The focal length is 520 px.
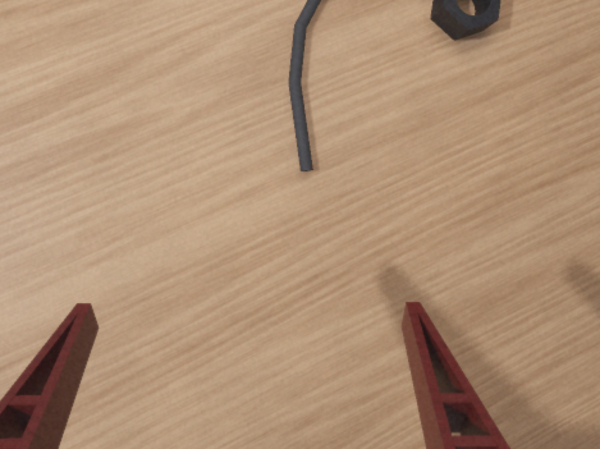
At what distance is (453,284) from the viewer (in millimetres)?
294

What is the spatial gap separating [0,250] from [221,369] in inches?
4.87

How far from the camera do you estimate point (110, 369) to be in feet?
0.86

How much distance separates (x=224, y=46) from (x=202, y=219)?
0.09 meters

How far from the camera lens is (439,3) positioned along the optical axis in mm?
281

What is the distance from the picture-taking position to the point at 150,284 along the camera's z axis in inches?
10.48

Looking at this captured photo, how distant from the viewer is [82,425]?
26.1 centimetres

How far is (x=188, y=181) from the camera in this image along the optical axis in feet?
0.88

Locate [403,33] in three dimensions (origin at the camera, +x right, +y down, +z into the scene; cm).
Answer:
(5.8, -10.7, 28.9)

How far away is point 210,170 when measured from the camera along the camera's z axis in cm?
27.1

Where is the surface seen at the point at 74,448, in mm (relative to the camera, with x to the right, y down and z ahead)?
(-110, 109, 260)

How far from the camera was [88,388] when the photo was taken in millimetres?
261

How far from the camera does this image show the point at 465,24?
0.909ft

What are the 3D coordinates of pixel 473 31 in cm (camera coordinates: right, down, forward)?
(9.6, -10.7, 28.7)

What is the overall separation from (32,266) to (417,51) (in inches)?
9.13
